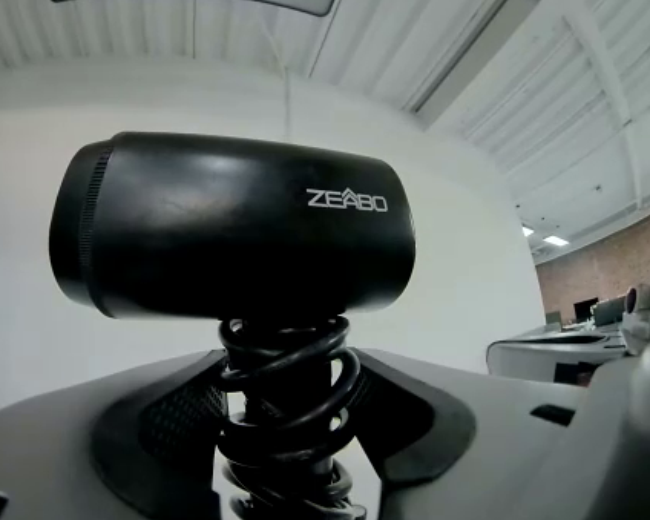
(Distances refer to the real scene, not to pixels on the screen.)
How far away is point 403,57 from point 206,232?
63.94 inches

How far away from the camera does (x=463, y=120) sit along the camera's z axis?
4.946 ft

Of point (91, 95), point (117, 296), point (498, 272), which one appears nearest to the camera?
point (117, 296)

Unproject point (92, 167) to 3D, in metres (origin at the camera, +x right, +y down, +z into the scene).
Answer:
(-0.085, -0.033, 0.055)

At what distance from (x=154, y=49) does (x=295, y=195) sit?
1.67m

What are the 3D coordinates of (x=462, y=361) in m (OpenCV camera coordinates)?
(0.616, 0.453, 0.955)

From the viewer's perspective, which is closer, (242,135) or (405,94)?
(242,135)

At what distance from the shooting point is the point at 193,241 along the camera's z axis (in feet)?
0.23

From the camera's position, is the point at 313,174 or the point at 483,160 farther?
the point at 483,160

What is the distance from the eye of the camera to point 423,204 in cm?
115.3

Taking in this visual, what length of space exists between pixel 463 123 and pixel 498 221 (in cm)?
79.6

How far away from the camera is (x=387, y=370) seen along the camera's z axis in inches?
3.60

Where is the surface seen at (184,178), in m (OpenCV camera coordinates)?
(-0.048, -0.028, 0.067)

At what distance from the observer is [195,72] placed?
0.87 meters

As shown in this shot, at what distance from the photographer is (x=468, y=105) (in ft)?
4.44

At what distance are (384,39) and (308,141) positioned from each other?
31.02 inches

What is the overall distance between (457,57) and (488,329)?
154.5 centimetres

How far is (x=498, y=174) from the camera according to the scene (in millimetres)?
1785

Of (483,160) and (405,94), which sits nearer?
(405,94)

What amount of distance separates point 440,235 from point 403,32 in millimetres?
1122

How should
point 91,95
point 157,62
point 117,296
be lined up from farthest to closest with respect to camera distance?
point 157,62 → point 91,95 → point 117,296

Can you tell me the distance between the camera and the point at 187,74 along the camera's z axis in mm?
852

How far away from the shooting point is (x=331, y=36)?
0.93 meters
